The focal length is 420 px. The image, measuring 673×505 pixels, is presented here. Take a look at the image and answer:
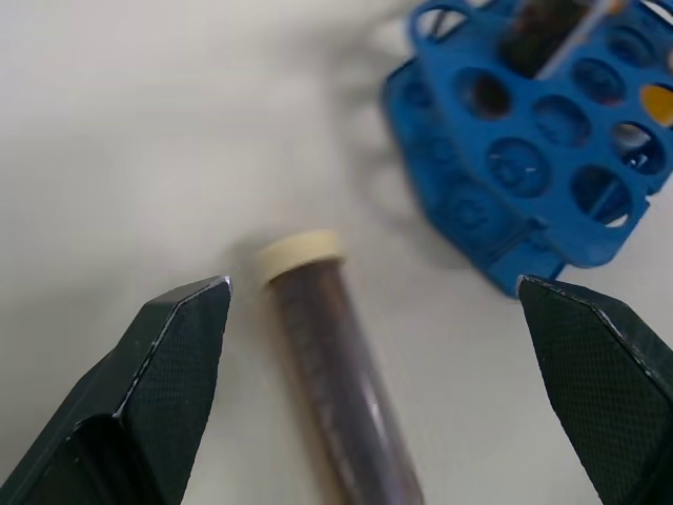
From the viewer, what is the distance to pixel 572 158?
169mm

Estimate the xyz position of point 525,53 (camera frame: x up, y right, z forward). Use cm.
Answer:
(8.2, 7.8, 16.9)

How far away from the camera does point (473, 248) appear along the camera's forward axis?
0.188m

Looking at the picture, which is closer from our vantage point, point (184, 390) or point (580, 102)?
point (184, 390)

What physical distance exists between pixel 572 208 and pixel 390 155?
86 millimetres

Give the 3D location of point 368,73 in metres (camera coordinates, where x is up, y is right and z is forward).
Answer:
(0.096, 0.017, 0.221)

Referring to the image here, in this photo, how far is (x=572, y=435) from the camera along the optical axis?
0.256 ft

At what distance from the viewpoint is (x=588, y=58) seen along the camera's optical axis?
195 millimetres

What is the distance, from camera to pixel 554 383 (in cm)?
8.4

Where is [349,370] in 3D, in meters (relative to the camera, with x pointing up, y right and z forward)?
(-0.040, 0.005, 0.142)

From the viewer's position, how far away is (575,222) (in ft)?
0.518

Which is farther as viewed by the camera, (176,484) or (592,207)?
(592,207)

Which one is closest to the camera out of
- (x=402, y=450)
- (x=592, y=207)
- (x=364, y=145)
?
(x=402, y=450)

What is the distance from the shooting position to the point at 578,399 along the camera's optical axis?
7.6cm

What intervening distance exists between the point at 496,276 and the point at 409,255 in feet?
0.133

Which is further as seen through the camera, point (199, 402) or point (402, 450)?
point (402, 450)

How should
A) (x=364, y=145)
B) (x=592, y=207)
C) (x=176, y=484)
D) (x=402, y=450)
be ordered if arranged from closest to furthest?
(x=176, y=484)
(x=402, y=450)
(x=592, y=207)
(x=364, y=145)

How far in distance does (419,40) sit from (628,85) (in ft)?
0.347

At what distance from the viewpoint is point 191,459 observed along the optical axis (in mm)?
74

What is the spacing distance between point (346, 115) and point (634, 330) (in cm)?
17.0

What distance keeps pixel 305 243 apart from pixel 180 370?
0.083 meters

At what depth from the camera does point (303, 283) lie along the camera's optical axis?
14.8 centimetres

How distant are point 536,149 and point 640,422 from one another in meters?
0.132
